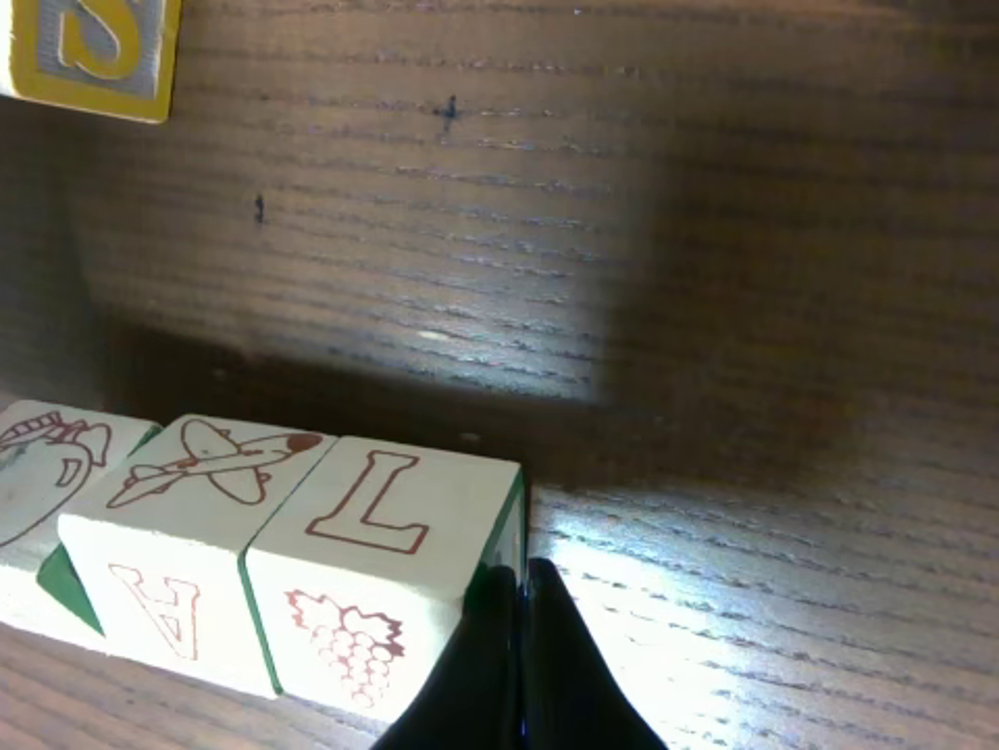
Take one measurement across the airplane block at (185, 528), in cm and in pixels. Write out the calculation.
Actual span: about 3.8 cm
Edge pixels: (156, 664), (209, 418)
Span in the image = sqrt((209 - 156)^2 + (664 - 418)^2) = 252 px
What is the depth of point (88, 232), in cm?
12.8
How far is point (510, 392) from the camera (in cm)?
11.1
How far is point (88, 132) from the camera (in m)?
0.124
